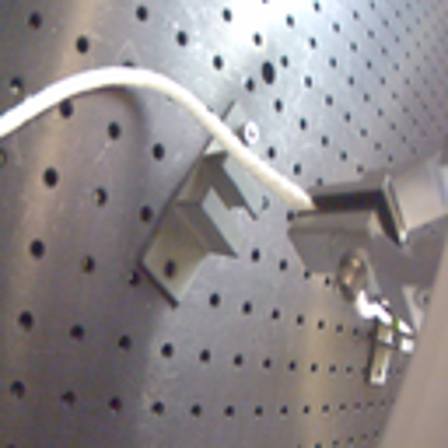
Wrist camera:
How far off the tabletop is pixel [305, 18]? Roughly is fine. It's 0.00 m up.
